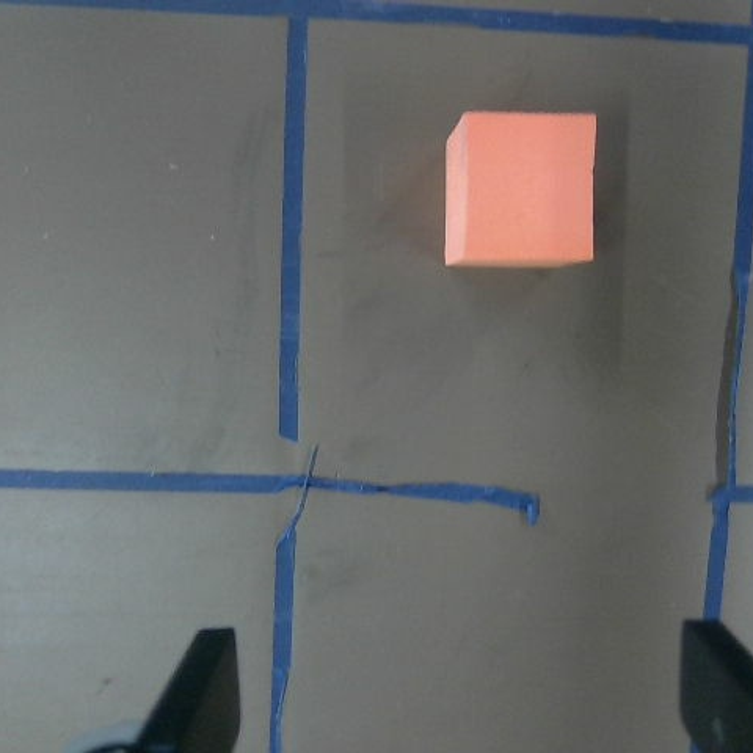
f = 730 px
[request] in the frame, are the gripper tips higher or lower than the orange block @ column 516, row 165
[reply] lower
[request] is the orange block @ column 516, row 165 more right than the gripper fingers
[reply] yes
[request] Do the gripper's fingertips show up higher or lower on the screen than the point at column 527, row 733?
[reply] higher
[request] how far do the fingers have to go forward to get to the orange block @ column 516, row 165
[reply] around 16.6cm
